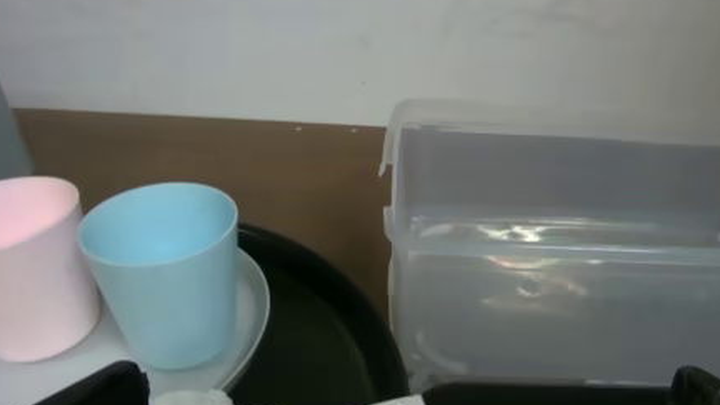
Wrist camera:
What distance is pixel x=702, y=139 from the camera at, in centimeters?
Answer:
39.2
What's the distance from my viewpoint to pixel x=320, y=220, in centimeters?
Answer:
46.4
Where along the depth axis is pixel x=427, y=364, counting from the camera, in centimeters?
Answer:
29.6
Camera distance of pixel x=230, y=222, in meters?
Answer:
0.296
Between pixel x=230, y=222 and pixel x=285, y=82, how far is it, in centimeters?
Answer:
35.5
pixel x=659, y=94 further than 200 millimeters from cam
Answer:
yep
